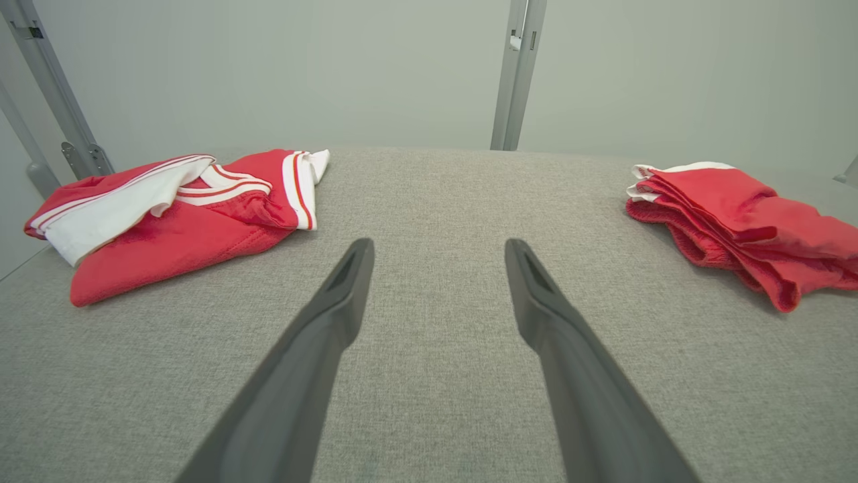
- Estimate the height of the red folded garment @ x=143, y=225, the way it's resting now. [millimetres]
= 36
